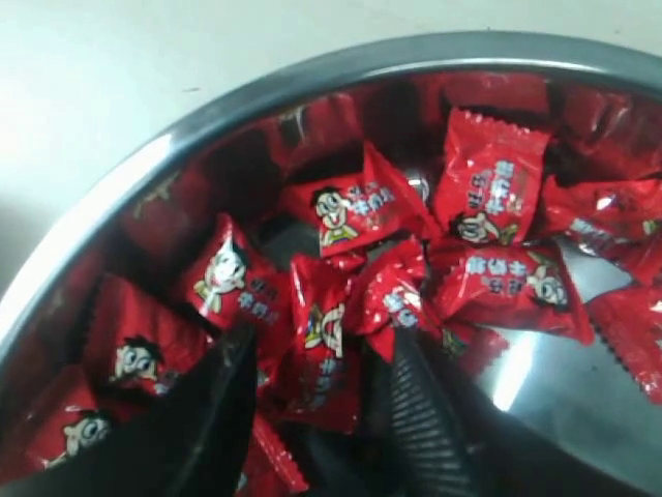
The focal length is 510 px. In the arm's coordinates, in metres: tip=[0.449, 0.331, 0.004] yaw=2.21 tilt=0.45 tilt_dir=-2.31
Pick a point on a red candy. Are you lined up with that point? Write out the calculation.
Red candy: at (486, 197)
Where the gripper would land: (328, 357)
Offset right in the picture ≈ 0.038 m
Offset up in the picture ≈ 0.041 m
Picture right, in the arm's axes = (cos(yaw), sin(yaw)) = (cos(2.21), sin(2.21)) = (-0.597, 0.803)
Picture up, in the arm's axes = (-sin(yaw), cos(yaw)) = (-0.803, -0.597)
Move = offset right × picture right + offset up × picture up = 0.038 × (-0.597, 0.803) + 0.041 × (-0.803, -0.597) = (-0.056, 0.006) m
Goal = tip + move = (0.449, 0.331) + (-0.056, 0.006) = (0.393, 0.337) m
Distance to move = √((-0.056)² + 0.006²) = 0.056 m
Lined up (within 0.02 m)? 0.056 ≥ 0.02, so no
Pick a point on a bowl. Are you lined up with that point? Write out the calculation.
Bowl: at (263, 137)
Where the gripper would land: (328, 357)
Offset right in the picture ≈ -0.016 m
Offset up in the picture ≈ 0.052 m
Picture right, in the arm's axes = (cos(yaw), sin(yaw)) = (cos(2.21), sin(2.21)) = (-0.597, 0.803)
Picture up, in the arm's axes = (-sin(yaw), cos(yaw)) = (-0.803, -0.597)
Move = offset right × picture right + offset up × picture up = -0.016 × (-0.597, 0.803) + 0.052 × (-0.803, -0.597) = (-0.032, -0.044) m
Goal = tip + move = (0.449, 0.331) + (-0.032, -0.044) = (0.417, 0.287) m
Distance to move = √((-0.032)² + (-0.044)²) = 0.054 m
Lined up (within 0.02 m)? 0.054 ≥ 0.02, so no
